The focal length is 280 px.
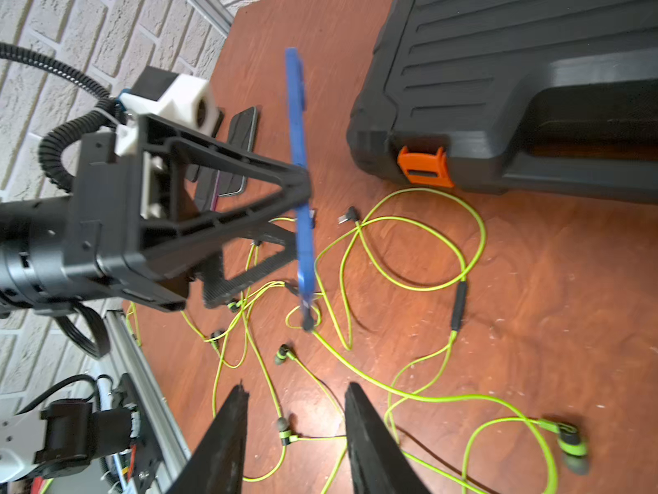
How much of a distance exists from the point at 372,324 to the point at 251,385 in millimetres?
174

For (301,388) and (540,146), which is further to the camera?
(301,388)

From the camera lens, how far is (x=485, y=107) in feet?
0.608

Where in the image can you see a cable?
[326, 342]

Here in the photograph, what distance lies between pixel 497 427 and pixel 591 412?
2.04 inches

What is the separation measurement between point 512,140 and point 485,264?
9.0 cm

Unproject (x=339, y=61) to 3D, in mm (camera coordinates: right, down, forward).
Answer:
(11, -237, 380)

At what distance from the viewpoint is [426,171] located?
0.228 m

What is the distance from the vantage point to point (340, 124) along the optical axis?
35.1cm

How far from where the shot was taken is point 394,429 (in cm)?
7.6

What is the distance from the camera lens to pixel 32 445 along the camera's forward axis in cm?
31.9

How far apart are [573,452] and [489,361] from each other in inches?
2.23

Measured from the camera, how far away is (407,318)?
256 millimetres

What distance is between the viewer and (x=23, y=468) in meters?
0.310

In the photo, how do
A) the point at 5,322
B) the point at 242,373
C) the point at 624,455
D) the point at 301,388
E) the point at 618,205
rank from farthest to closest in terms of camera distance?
the point at 5,322 → the point at 242,373 → the point at 301,388 → the point at 618,205 → the point at 624,455

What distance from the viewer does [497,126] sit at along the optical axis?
0.596 feet

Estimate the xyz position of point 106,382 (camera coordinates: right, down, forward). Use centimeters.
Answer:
(-45.5, 25.8, 51.9)

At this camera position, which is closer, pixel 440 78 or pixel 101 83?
pixel 440 78
